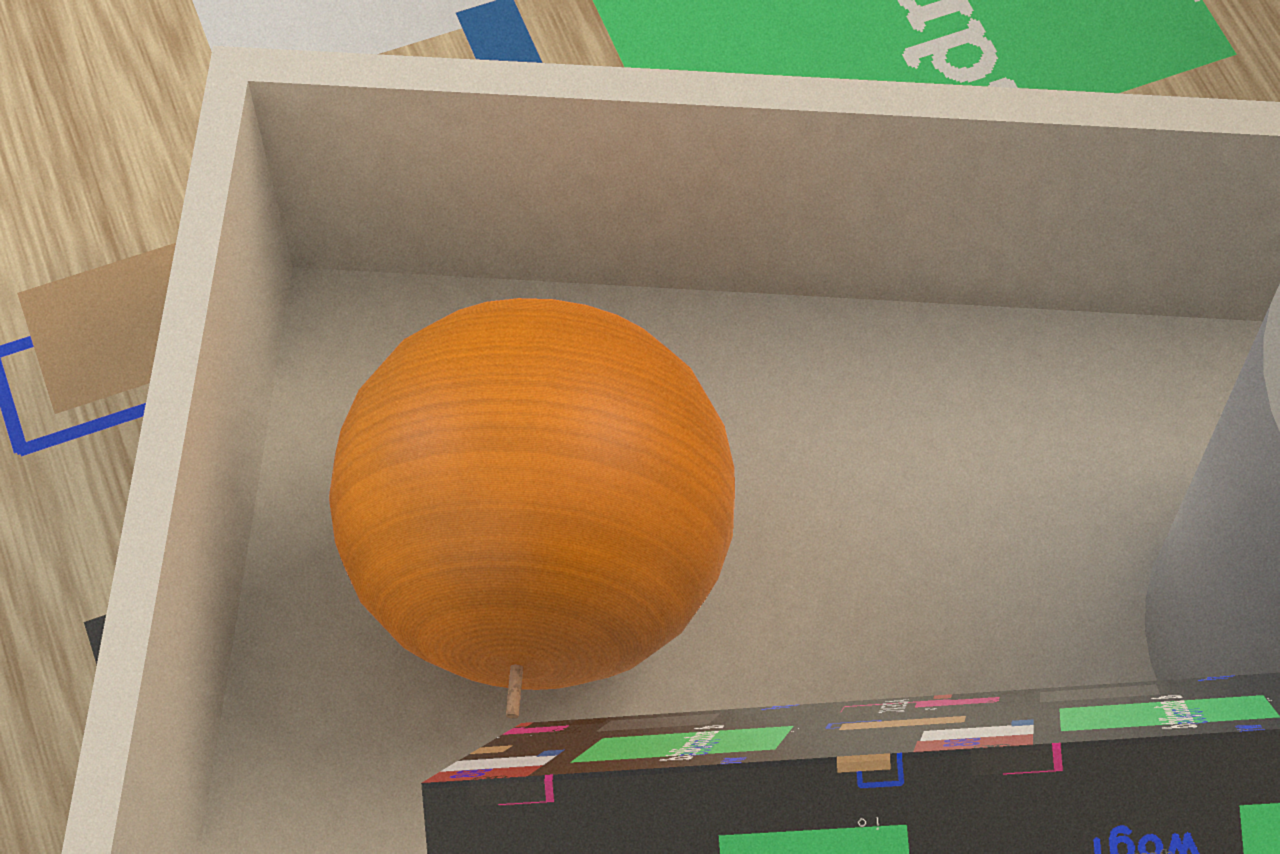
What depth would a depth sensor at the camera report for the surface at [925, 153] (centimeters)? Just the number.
49.8

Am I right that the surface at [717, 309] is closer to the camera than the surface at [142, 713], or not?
no

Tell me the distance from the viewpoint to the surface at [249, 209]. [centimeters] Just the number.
50.1

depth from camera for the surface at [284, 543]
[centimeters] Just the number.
52.1

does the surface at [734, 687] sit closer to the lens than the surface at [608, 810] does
no

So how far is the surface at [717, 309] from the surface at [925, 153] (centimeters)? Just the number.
7.3

